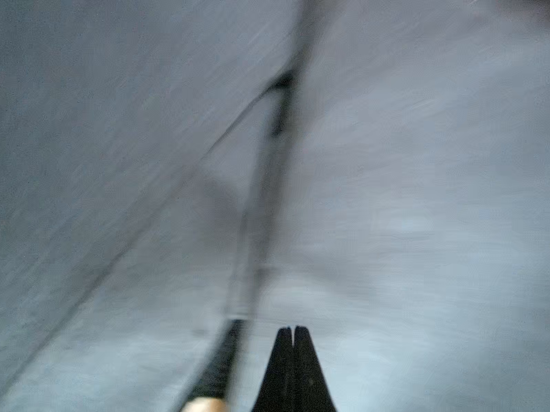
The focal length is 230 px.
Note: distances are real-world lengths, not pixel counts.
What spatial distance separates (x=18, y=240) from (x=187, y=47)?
12.1cm

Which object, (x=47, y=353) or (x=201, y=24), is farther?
(x=201, y=24)

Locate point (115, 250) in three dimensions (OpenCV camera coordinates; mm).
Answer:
(-81, 21, 121)

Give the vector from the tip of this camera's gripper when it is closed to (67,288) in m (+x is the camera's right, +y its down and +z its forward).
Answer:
(-0.102, -0.013, 0.018)

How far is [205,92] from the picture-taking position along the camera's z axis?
0.451 ft

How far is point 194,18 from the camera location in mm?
134

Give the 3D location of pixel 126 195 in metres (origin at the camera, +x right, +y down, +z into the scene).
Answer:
(-0.077, -0.005, 0.123)

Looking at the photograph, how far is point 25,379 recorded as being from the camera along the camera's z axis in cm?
10.8

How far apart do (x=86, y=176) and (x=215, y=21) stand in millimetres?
109

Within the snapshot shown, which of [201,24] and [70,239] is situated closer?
[70,239]

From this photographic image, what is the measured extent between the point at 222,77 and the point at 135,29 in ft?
0.155

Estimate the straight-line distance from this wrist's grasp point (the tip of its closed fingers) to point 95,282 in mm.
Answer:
96

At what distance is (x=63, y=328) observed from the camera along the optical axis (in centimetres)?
11.3

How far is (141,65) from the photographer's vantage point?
0.409 ft

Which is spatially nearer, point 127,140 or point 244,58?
point 127,140

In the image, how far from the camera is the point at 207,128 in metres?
0.138

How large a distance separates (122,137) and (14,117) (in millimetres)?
39

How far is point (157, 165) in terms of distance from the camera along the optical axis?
0.422ft

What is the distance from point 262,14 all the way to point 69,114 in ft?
0.400

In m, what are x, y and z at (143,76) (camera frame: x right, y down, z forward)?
(-0.070, -0.065, 0.125)

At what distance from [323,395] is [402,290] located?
69 mm

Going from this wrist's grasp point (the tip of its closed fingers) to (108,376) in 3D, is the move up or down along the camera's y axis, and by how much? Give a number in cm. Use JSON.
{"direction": "down", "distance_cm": 3.1}

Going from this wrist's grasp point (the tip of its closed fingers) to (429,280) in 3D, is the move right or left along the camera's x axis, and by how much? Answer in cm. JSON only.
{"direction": "right", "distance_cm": 7.4}

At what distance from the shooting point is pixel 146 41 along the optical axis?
125mm

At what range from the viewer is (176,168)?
132 millimetres
